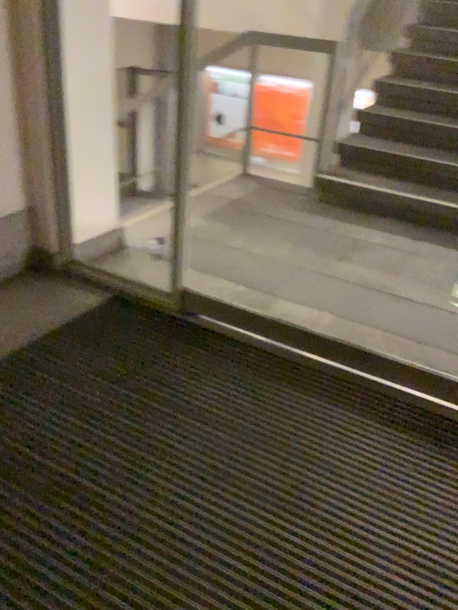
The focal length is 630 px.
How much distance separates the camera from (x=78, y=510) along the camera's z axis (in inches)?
67.8

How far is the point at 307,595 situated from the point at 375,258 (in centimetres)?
219

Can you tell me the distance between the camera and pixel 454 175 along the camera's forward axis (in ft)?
13.3

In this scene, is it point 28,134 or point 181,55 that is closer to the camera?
point 181,55

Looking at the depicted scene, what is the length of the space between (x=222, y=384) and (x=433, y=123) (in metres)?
2.81

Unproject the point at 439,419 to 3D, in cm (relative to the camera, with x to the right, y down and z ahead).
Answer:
(74, 40, 220)

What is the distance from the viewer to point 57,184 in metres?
2.81

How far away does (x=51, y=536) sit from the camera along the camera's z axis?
64.5 inches

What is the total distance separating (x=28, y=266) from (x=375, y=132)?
261 cm

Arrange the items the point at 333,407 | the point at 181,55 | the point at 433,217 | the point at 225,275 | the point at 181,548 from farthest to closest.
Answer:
the point at 433,217
the point at 225,275
the point at 181,55
the point at 333,407
the point at 181,548

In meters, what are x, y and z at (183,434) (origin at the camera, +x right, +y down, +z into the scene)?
(-0.15, 0.42, 2.05)

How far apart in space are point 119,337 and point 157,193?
1.99m

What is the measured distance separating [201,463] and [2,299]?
131 cm

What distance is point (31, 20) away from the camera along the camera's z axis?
8.27 feet

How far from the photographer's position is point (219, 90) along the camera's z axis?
431 cm

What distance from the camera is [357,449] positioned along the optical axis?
2.05 metres

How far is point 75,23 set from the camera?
8.66 feet

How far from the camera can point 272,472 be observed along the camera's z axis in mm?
1924

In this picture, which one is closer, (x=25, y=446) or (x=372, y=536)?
(x=372, y=536)

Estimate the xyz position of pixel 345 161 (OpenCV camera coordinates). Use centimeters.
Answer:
(79, -97, 430)

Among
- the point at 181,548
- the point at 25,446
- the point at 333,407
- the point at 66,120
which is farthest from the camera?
the point at 66,120

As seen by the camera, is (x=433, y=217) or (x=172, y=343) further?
(x=433, y=217)

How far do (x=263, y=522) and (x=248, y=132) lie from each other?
126 inches
